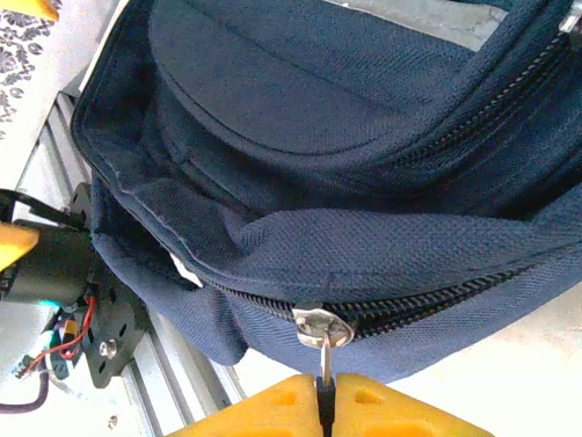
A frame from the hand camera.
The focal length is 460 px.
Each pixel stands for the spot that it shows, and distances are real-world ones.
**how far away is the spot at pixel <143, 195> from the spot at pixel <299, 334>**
Close to 8.2 centimetres.

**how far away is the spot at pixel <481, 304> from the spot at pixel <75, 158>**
Close to 49.2 centimetres.

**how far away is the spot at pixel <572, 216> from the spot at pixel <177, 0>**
Close to 20.9 centimetres.

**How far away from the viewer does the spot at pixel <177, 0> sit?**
Approximately 22.6 centimetres.

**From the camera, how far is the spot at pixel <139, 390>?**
Estimated at 30.7 centimetres.

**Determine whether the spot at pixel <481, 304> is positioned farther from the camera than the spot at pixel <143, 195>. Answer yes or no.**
No

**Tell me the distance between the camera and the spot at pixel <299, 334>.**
9.4 centimetres or so.

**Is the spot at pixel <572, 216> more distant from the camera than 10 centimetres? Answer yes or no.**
No

